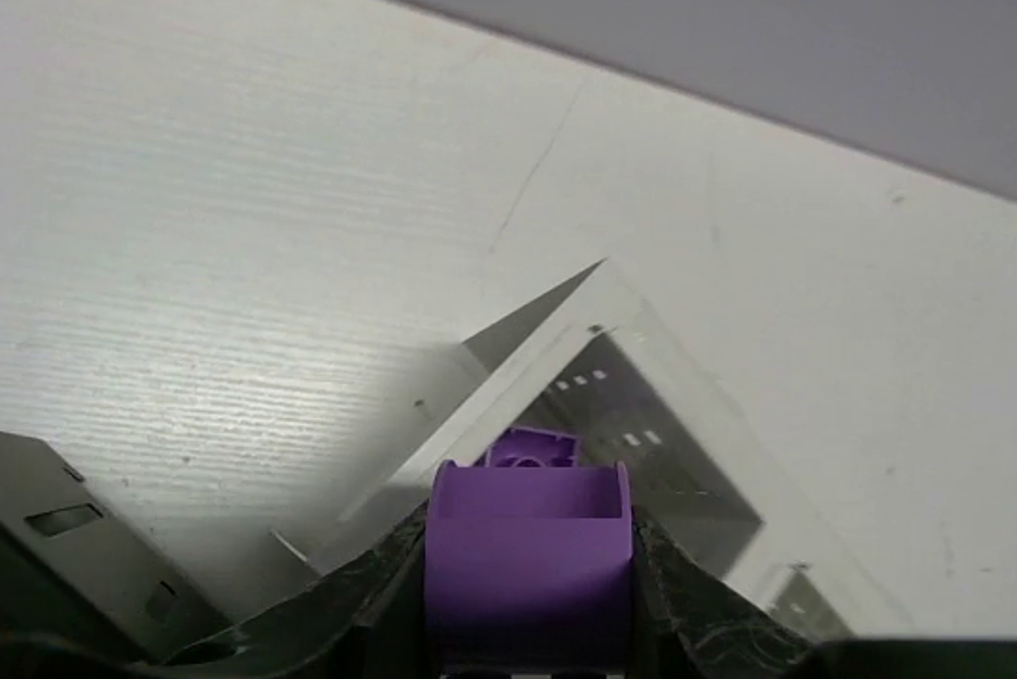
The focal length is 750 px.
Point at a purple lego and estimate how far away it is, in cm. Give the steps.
Location: (526, 447)
Opposite edges: (490, 447), (577, 447)
Apparent size = 577 - 490 = 87 px
Actual size ≈ 2.1 cm
Distance = focal length * actual size / apparent size = 750 * 2.1 / 87 = 18.1 cm
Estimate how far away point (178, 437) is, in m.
0.27
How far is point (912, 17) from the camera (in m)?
0.31
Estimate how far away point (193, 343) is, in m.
0.27
